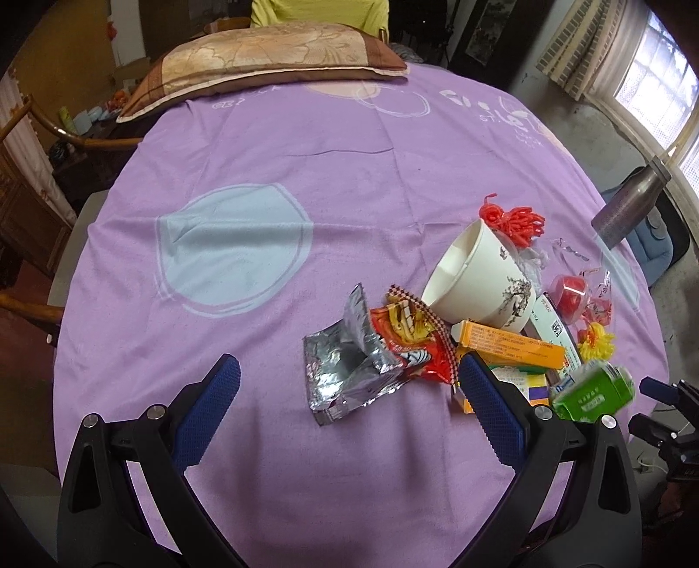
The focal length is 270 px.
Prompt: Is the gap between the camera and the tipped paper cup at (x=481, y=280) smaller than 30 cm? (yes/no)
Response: yes

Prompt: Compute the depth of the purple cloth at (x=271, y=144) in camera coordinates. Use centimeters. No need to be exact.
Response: 30 cm

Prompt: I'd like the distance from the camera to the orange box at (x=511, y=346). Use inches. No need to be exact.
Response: 7 in

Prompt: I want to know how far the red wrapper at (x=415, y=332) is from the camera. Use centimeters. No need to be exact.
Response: 18 cm

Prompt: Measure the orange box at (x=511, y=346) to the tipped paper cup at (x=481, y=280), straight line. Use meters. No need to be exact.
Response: 0.06 m

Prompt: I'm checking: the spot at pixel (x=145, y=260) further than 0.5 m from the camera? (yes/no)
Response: no

